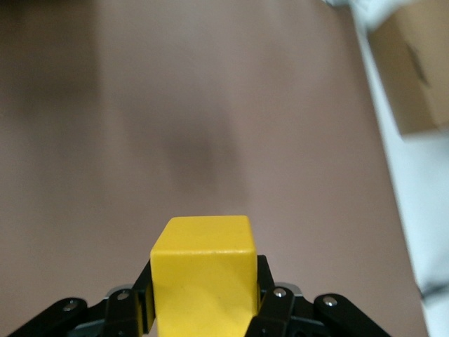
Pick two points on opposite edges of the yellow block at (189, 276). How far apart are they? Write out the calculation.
True size ≈ 4.8 cm
Edges: (152, 277), (256, 275)
Size in pixels = √((256 - 152)² + (277 - 275)²) = 104 px
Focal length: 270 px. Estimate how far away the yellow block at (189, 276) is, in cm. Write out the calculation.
Distance = focal length × true size / size in pixels = 270 × 4.8 / 104 = 12.5 cm
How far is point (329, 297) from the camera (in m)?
0.107
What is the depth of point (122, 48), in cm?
36.8
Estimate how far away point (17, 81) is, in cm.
35.8
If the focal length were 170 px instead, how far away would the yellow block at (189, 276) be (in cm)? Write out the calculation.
Distance = focal length × true size / size in pixels = 170 × 4.8 / 104 = 7.8 cm
